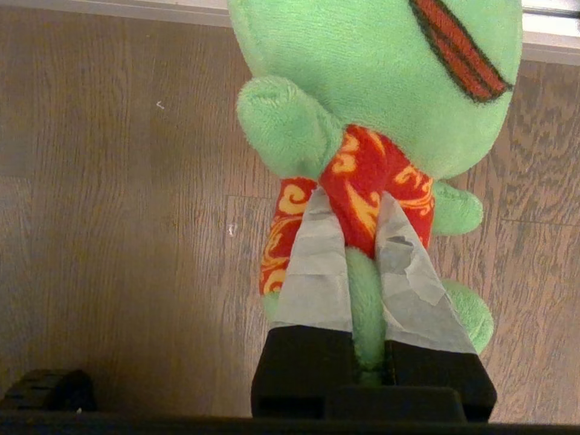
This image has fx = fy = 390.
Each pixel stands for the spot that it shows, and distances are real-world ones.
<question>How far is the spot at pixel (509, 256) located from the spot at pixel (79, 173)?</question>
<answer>64.1cm</answer>
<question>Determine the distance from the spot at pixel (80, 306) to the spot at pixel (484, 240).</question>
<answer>60.9cm</answer>
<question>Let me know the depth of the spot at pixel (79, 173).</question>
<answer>56.8cm</answer>
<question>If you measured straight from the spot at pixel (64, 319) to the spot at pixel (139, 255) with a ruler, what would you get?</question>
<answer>15.1cm</answer>
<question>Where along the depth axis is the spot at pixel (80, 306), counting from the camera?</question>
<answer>59.3cm</answer>
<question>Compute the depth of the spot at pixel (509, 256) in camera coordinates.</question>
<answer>56.5cm</answer>
